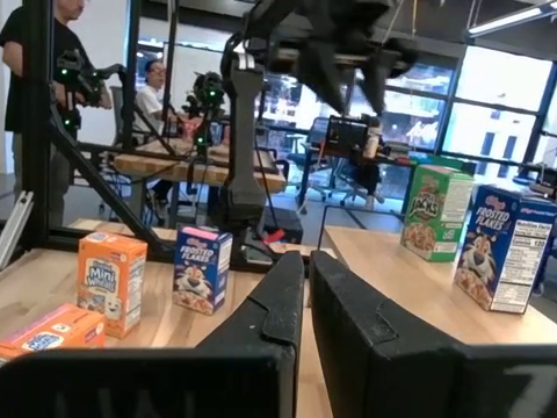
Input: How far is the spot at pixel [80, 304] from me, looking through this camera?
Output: 19.4 in.
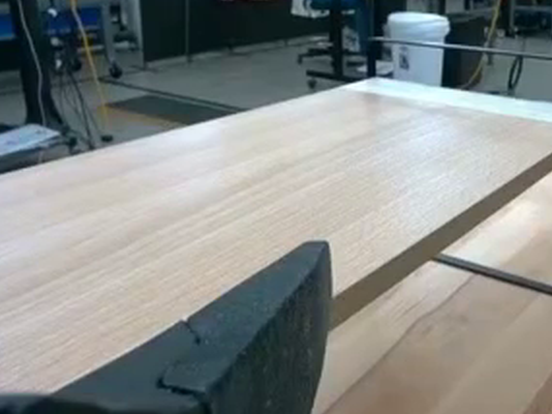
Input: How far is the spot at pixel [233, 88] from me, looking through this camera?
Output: 182.5 in.
